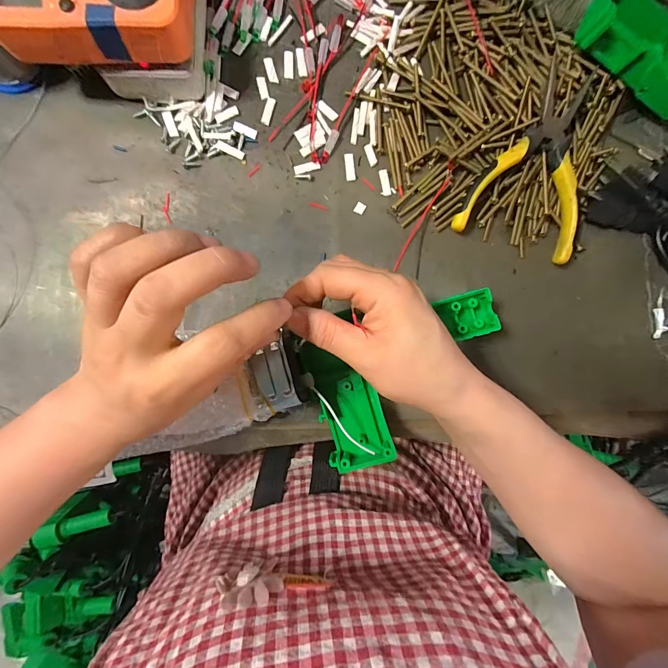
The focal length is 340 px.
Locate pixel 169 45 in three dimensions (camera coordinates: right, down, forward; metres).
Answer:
(-0.114, -0.200, 0.233)

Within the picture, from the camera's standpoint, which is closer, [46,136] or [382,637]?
[382,637]

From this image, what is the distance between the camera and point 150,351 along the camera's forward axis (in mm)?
146

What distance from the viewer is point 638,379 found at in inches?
11.41

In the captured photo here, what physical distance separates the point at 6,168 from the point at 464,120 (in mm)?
379

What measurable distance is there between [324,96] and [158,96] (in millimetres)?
136

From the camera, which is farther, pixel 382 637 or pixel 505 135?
pixel 505 135

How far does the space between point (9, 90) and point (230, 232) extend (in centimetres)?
21.9

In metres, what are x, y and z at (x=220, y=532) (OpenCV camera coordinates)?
(-0.087, 0.153, 0.259)

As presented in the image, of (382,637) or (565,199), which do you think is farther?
(565,199)

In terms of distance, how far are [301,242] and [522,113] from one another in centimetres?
21.0

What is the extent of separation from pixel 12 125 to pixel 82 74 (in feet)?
0.24

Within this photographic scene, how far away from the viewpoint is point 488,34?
279 millimetres

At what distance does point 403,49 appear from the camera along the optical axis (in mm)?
288

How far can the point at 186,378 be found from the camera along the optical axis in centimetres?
15.1

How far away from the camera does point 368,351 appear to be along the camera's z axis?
0.18 m

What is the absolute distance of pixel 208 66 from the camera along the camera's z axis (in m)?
0.28

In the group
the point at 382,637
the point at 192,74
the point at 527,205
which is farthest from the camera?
the point at 527,205

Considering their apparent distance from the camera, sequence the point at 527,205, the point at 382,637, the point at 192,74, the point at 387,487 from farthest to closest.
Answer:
the point at 387,487 > the point at 527,205 > the point at 192,74 > the point at 382,637

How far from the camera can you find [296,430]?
11.22 inches

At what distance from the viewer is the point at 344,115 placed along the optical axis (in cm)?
28.2

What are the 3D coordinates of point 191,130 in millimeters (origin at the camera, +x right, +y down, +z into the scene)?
(-118, -168, 278)

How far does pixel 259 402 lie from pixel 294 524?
9.7 cm
